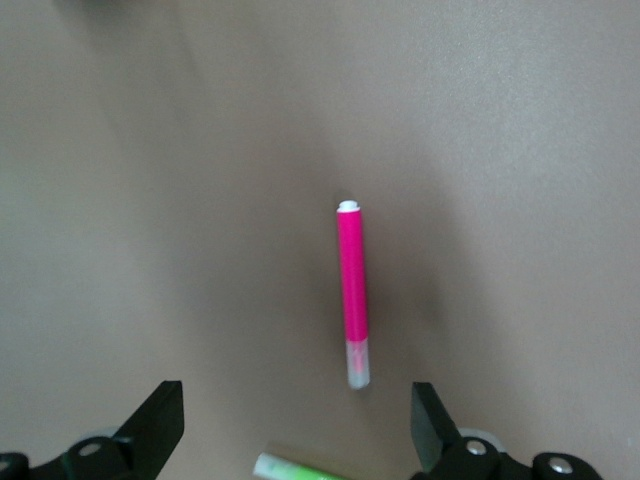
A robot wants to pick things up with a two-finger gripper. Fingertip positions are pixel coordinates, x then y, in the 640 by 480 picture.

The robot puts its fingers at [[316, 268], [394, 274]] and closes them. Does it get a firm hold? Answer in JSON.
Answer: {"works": true}

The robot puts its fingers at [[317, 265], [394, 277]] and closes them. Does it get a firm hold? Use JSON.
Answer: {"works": true}

